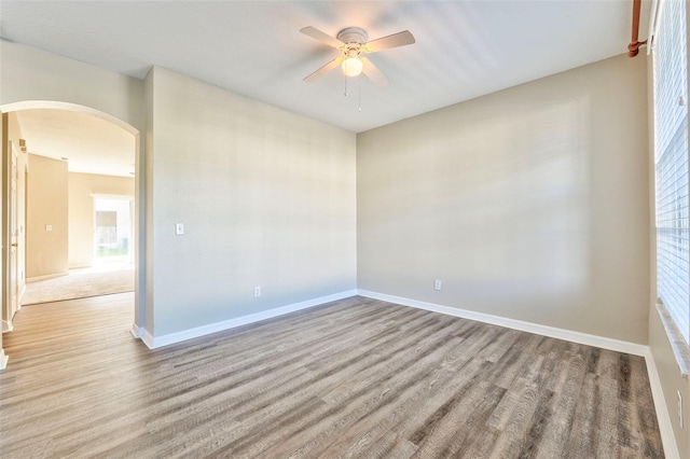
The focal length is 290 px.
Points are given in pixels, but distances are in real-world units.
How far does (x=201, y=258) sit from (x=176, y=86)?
5.86 feet

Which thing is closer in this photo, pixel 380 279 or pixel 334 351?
pixel 334 351

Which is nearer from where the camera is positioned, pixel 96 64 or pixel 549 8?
pixel 549 8

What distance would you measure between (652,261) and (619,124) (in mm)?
1277

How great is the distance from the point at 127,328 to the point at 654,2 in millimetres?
5436

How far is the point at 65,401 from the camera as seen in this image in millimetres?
1972

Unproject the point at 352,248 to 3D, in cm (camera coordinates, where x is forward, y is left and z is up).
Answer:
(494, -12, -32)

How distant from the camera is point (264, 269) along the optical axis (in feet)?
12.2

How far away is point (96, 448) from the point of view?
155 cm

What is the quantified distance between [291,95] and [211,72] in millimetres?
902

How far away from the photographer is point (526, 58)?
8.98ft

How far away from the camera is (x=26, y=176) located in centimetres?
543

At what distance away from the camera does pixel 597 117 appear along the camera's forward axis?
2818 mm

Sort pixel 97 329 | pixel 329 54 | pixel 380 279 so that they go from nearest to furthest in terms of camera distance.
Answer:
pixel 329 54 → pixel 97 329 → pixel 380 279

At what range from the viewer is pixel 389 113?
13.4ft

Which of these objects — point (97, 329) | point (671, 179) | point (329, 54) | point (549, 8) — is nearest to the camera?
point (671, 179)

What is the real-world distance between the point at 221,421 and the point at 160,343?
4.98ft

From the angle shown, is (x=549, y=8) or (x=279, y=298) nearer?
(x=549, y=8)

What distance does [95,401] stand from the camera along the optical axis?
1976 millimetres

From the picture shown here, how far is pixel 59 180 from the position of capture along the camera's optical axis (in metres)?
6.80

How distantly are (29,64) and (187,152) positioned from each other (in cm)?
131

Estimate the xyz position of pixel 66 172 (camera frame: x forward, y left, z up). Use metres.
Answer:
(6.95, 6.65, 1.35)

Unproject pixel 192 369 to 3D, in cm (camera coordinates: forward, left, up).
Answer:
(242, 127, -116)
